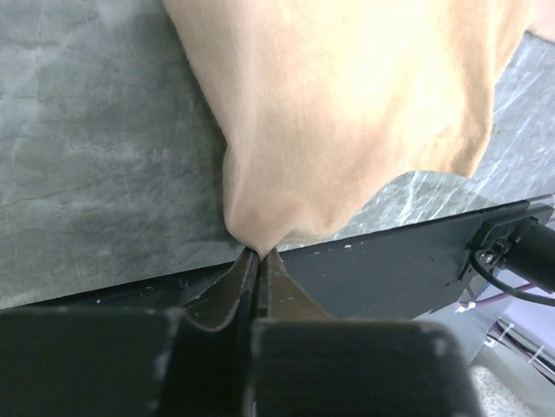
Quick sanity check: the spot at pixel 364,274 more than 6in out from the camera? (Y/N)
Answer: Y
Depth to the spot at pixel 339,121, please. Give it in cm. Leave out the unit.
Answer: 15.1
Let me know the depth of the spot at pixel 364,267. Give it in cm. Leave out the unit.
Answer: 23.0
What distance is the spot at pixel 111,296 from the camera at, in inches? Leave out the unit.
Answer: 5.1
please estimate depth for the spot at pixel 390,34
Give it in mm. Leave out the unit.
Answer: 146
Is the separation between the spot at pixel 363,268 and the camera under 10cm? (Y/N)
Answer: N
